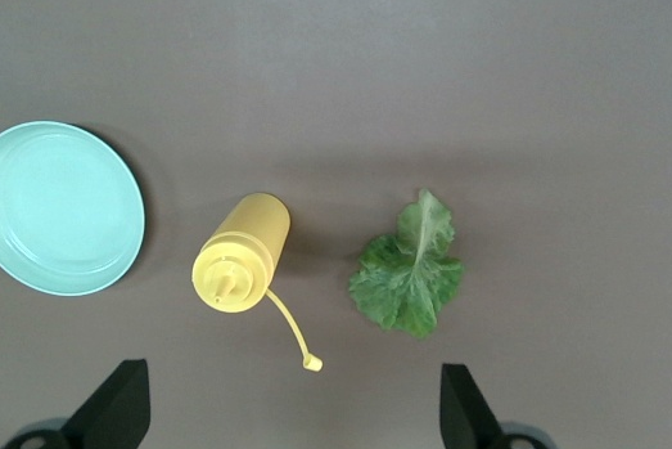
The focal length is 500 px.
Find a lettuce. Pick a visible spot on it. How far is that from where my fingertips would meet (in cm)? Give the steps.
Where the fingertips would meet: pixel (299, 376), depth ≈ 16.4 cm
Lettuce: pixel (409, 270), depth ≈ 54.7 cm
Ahead = object depth − fingertip depth = 54.7 − 16.4 = 38.3 cm
Right of the fingertips ≈ 9.5 cm
Down from the fingertips ≈ 2.3 cm
Distance = √(ahead² + right² + down²) = √(38.3² + 9.5² + 2.3²) = 39.5 cm
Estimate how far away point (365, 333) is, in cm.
58.8
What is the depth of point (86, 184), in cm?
55.4
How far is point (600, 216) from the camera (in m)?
0.538
